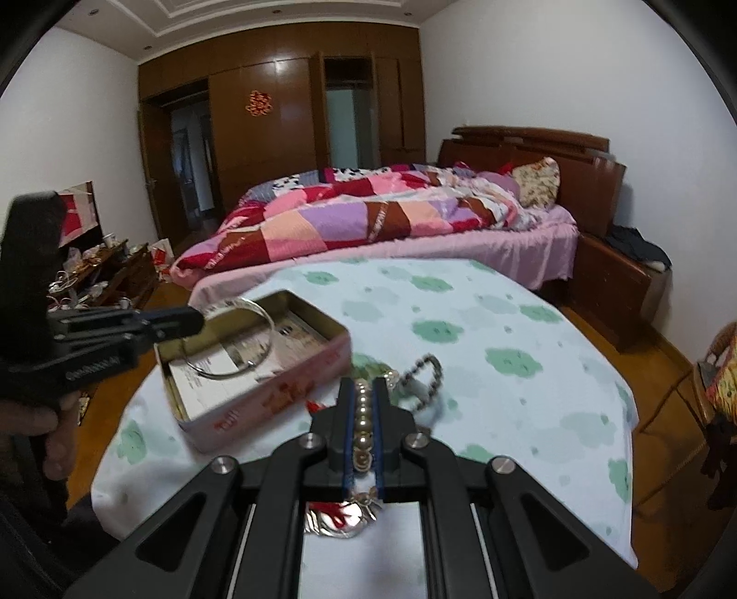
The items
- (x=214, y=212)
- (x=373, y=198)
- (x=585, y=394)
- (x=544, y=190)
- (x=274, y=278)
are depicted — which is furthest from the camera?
(x=214, y=212)

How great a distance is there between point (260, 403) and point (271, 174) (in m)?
3.31

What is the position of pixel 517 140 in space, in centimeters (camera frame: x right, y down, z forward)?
(121.5, -133.6, 161.5)

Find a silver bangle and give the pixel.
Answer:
(231, 341)

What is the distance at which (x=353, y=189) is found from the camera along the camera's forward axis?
1246mm

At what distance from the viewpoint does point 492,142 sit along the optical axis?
188.4 centimetres

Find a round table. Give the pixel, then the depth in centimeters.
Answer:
[507,369], 28.2 centimeters

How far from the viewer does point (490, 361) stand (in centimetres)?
29.7

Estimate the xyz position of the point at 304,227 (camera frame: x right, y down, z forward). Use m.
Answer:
(-0.201, -0.316, 0.978)

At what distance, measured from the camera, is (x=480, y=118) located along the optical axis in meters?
2.05

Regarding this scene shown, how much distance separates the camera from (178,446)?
0.21 meters

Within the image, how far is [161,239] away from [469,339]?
3.61 m

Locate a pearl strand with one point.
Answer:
(362, 417)

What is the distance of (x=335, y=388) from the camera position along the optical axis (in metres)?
0.29

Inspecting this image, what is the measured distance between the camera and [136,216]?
7.097 ft

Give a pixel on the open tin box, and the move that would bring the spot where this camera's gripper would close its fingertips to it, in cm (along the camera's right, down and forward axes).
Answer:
(277,392), offset (-7.8, 3.5, 11.7)

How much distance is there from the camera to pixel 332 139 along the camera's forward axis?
3.46m

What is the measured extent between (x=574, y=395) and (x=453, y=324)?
18.4 cm

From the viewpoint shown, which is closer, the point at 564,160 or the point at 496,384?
the point at 496,384

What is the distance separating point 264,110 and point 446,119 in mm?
2084

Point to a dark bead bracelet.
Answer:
(424, 369)

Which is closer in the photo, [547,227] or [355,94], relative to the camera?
[547,227]
